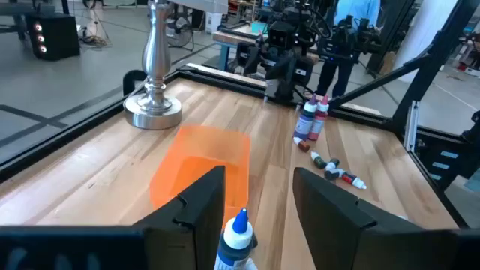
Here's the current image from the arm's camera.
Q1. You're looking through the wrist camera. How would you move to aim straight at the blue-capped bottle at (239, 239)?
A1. left 1.3 centimeters, then down 12.2 centimeters

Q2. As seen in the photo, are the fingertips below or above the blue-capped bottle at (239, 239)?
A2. above

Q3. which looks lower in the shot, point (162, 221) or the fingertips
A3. point (162, 221)

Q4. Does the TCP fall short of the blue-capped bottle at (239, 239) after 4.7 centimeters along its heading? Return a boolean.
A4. true

